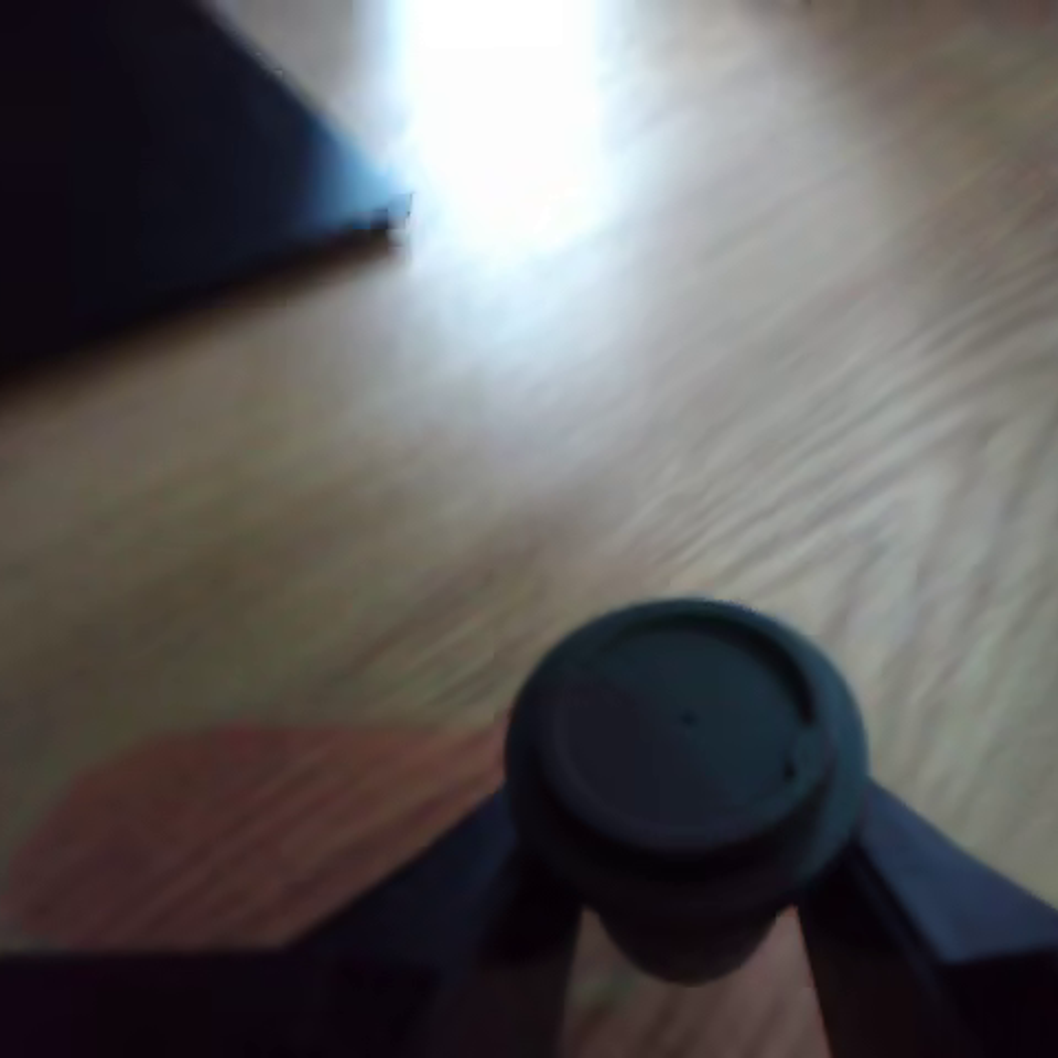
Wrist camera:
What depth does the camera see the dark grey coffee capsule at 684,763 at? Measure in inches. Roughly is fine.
It's 3 inches away.
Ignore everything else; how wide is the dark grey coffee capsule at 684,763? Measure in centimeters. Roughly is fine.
My estimate is 3 centimeters.
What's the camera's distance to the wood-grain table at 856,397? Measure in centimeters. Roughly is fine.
Somewhere near 22 centimeters.
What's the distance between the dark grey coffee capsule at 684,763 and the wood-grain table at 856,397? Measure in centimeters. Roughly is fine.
The distance is about 15 centimeters.
